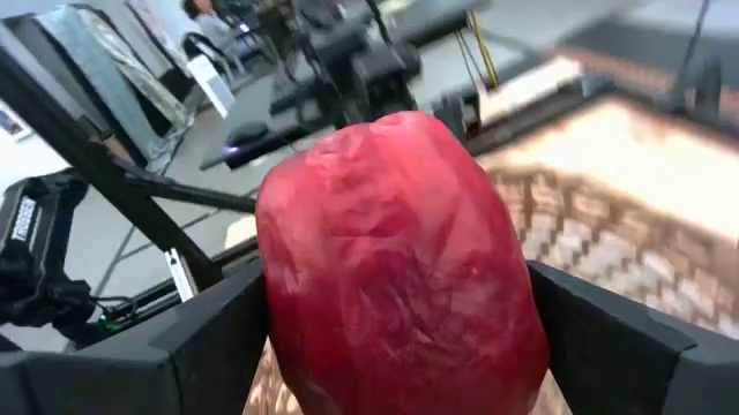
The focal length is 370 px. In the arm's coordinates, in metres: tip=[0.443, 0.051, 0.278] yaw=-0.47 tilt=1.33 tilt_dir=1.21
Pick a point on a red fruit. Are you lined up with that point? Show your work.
Red fruit: pixel (407, 333)
Spot straight below the gripper: (402, 273)
Gap right in the picture ≈ 0.003 m
Gap up in the picture ≈ -0.030 m
Picture right, in the arm's axes = (cos(yaw), sin(yaw)) = (cos(-0.47), sin(-0.47)) = (0.892, -0.453)
Picture up, in the arm's axes = (-sin(yaw), cos(yaw)) = (0.453, 0.892)
Move = gap right × picture right + gap up × picture up = 0.003 × (0.892, -0.453) + (-0.030) × (0.453, 0.892) = (-0.011, -0.028) m
New position = tip + move = (0.443, 0.051) + (-0.011, -0.028) = (0.432, 0.023) m
Distance to move = √((-0.011)² + (-0.028)²) = 0.030 m
Lined up (within 0.02 m)? 0.030 ≥ 0.02, so no
